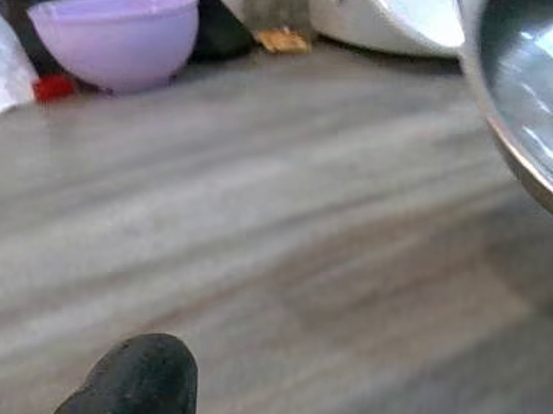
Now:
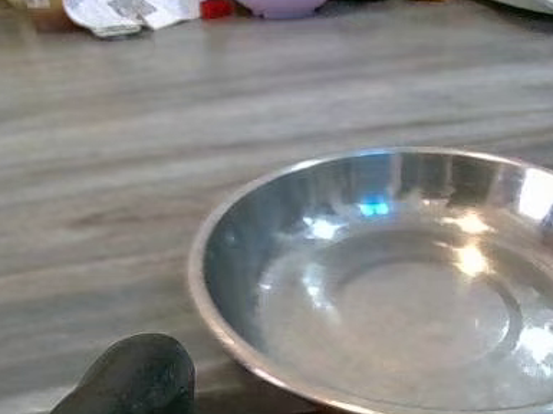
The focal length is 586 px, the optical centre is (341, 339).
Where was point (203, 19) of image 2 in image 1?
[39, 103]
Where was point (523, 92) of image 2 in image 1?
[436, 149]
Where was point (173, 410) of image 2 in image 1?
on the gripper
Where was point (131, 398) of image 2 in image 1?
on the gripper
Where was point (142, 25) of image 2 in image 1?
out of view
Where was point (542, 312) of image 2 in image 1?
out of view
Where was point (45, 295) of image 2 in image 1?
out of view
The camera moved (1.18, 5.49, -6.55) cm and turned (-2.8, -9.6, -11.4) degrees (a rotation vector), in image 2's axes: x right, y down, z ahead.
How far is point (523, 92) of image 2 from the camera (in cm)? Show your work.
Same point in image 1: (436, 149)
Lens distortion: small
Without the rotation = (436, 149) rotated by (2.8, 9.6, 11.4) degrees = (584, 141)
Shift in x = 584 − 523 = 61 px
Pixels from centre = 584 − 341 = 243 px
Depth = (focal length × move right − pixels from centre × move ahead) / shift = (586 × 1.18 − 243 × (-6.55)) / 61 = (691.48 − (-1591.65)) / 61 = 2283.13 / 61 = 37.4 cm
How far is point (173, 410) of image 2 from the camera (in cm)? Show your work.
Same point in image 1: it moves with the camera, so can't triangulate
Depth by eye ≈ 8.8 cm
